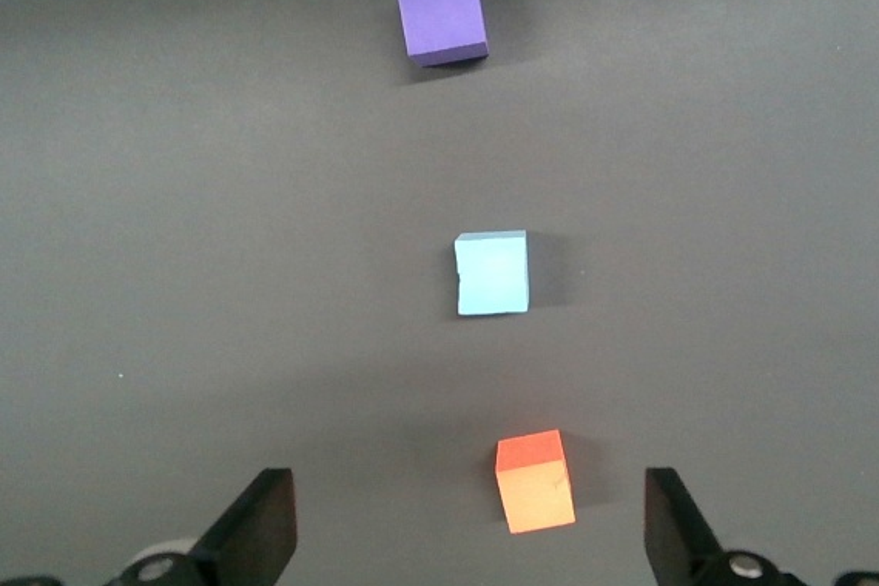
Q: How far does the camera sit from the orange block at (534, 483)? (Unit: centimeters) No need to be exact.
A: 53 centimeters.
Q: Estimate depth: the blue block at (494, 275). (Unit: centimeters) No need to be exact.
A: 50 centimeters.
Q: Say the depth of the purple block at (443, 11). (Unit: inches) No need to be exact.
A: 18 inches.
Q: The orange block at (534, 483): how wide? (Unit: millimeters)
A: 65 millimeters.
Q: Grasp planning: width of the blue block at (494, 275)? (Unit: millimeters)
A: 61 millimeters.
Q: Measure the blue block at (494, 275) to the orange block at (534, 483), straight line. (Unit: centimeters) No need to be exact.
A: 19 centimeters.
